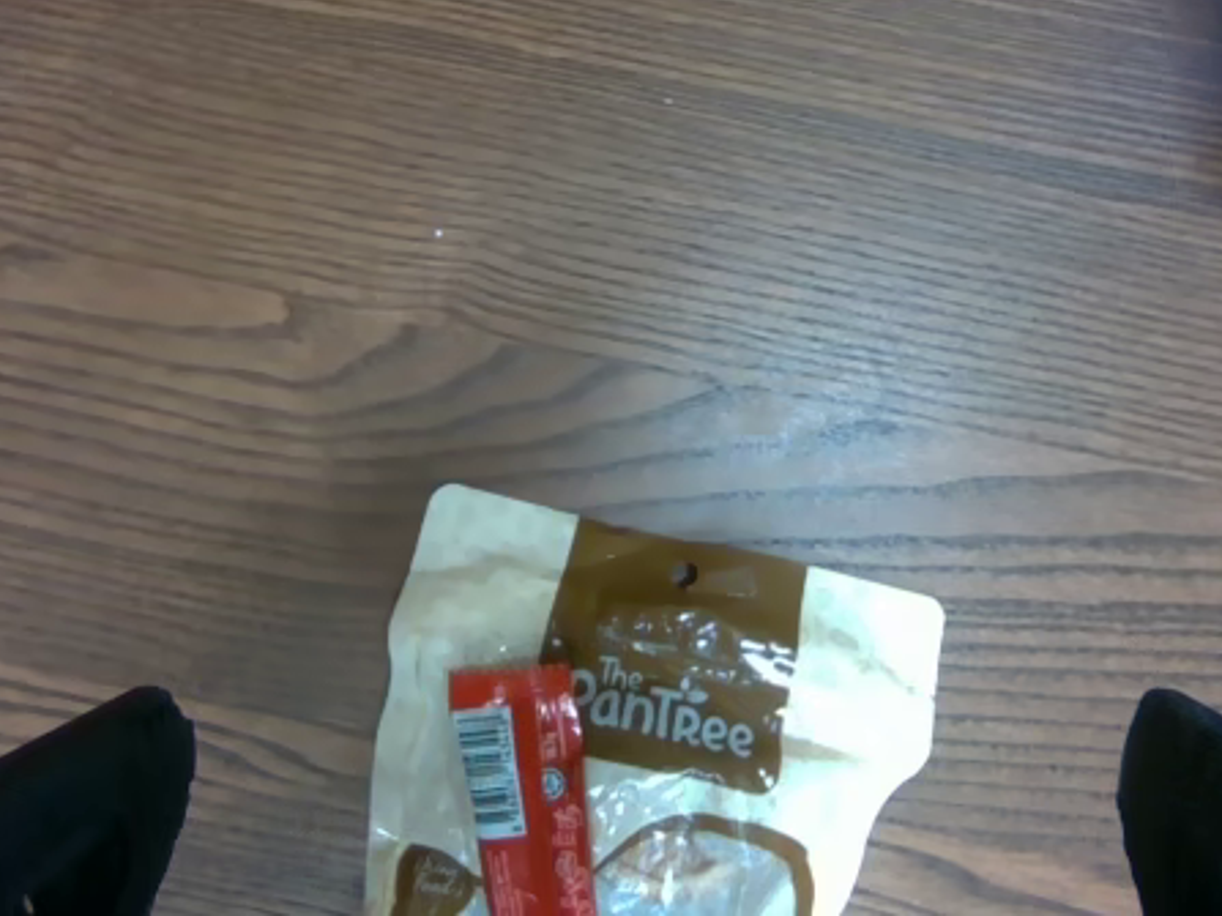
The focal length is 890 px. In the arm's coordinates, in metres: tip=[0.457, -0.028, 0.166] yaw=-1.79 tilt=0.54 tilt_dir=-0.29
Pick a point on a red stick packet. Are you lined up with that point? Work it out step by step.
Red stick packet: at (515, 715)
Going straight down, the gripper lands at: (613, 590)
Gap right in the picture ≈ -0.026 m
Gap up in the picture ≈ -0.031 m
Picture right, in the arm's axes = (cos(yaw), sin(yaw)) = (cos(-1.79), sin(-1.79)) = (-0.217, -0.976)
Picture up, in the arm's axes = (-sin(yaw), cos(yaw)) = (0.976, -0.217)
Move = gap right × picture right + gap up × picture up = -0.026 × (-0.217, -0.976) + (-0.031) × (0.976, -0.217) = (-0.025, 0.032) m
Target = tip + move = (0.457, -0.028) + (-0.025, 0.032) = (0.432, 0.004) m
Distance to move = √((-0.025)² + 0.032²) = 0.041 m
Lined up (within 0.02 m)? 0.041 ≥ 0.02, so no
